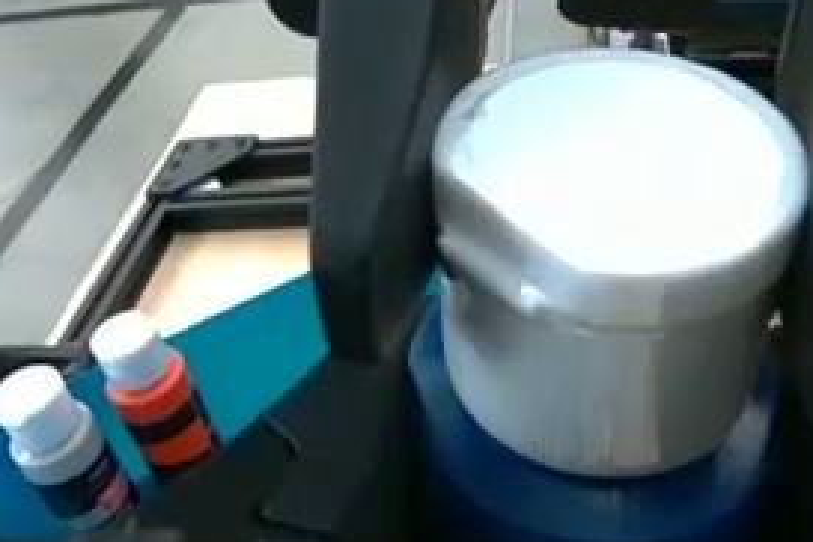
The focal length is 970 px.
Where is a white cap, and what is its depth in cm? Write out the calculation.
Location: (132, 352)
Endpoints: (111, 320), (153, 385)
Apparent size = √((153 − 111)² + (385 − 320)²) = 77 px
Physical size ≈ 3.2 cm
Depth = focal length × physical size / apparent size = 970 × 3.2 / 77 = 40.3 cm
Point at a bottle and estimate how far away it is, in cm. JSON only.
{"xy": [61, 451], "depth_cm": 38.3}
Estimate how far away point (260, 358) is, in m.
0.469
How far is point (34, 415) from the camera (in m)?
0.372
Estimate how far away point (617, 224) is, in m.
0.062
